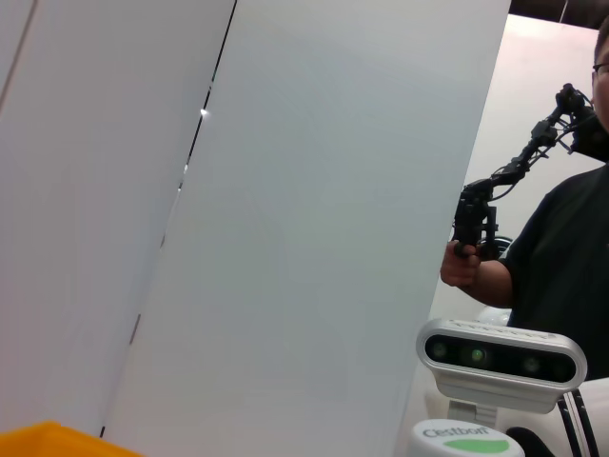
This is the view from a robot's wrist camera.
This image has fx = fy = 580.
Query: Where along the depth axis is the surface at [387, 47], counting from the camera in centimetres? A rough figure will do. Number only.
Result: 86
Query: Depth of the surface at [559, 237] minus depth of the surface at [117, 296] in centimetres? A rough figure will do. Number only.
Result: 30
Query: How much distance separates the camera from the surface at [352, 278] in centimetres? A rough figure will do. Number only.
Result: 83
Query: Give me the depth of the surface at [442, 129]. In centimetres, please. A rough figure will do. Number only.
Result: 85
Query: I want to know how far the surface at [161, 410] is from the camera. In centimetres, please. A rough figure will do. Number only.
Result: 82
